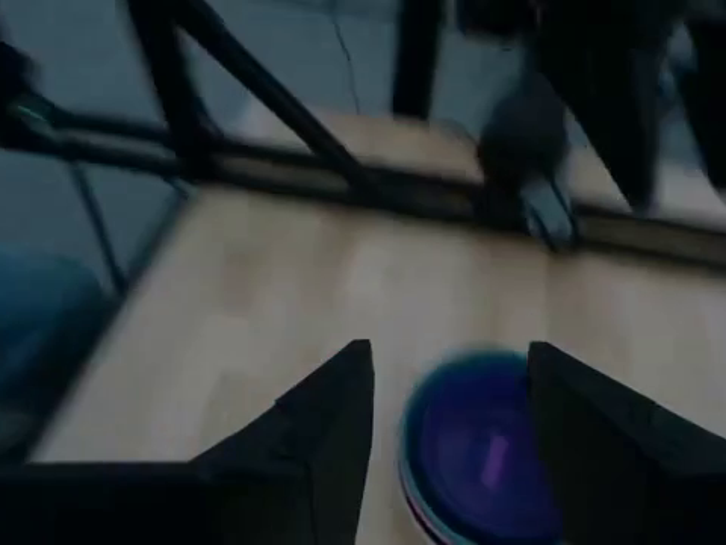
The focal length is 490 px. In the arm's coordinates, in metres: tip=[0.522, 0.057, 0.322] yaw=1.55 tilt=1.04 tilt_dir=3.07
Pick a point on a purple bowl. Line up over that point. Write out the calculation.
Purple bowl: at (484, 445)
Going straight down, the gripper lands: below the picture
Gap right in the picture ≈ 0.079 m
Gap up in the picture ≈ 0.081 m
Picture right, in the arm's axes = (cos(yaw), sin(yaw)) = (cos(1.55), sin(1.55)) = (0.021, 1.000)
Picture up, in the arm's axes = (-sin(yaw), cos(yaw)) = (-1.000, 0.021)
Move = gap right × picture right + gap up × picture up = 0.079 × (0.021, 1.000) + 0.081 × (-1.000, 0.021) = (-0.079, 0.081) m
Goal = tip + move = (0.522, 0.057) + (-0.079, 0.081) = (0.443, 0.138) m
Length of the move = √((-0.079)² + 0.081²) = 0.113 m
Lined up before moving (within 0.02 m)? 0.113 ≥ 0.02, so no
